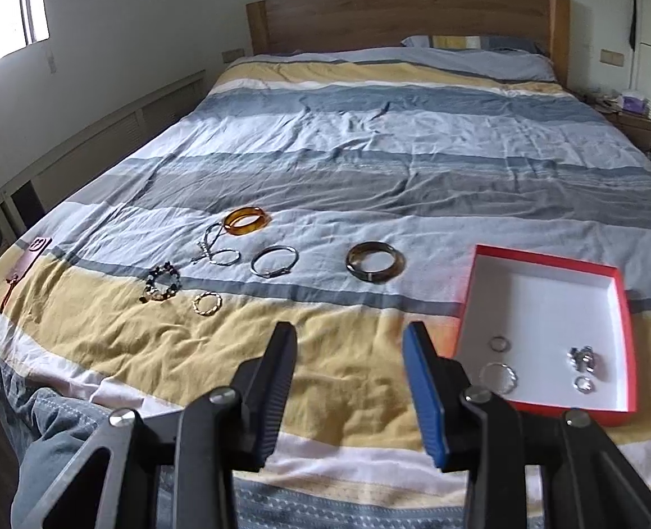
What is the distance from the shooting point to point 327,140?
0.831 metres

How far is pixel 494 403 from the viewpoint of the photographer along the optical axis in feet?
0.234

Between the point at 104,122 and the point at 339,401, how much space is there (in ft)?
5.861

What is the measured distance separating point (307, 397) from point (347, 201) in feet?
1.208

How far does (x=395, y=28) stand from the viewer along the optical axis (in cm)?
150.5

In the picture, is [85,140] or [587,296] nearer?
[587,296]

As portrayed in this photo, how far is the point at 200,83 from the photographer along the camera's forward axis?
80.81 inches

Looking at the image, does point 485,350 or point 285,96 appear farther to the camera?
point 285,96

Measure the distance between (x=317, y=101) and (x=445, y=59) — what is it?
696 mm

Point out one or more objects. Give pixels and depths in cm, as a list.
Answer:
- striped bed (411, 154): 72.2 cm

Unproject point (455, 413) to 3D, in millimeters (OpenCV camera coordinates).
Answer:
(30, 36, 72)

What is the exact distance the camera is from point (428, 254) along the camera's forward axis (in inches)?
18.37

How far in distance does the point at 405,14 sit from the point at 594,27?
1.126m

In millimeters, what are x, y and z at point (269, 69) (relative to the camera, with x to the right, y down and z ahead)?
(-285, -925, 1454)

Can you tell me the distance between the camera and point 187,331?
414 millimetres

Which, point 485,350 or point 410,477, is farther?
point 485,350

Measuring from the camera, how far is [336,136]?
849 mm

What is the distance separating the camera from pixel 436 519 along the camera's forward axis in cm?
20.5
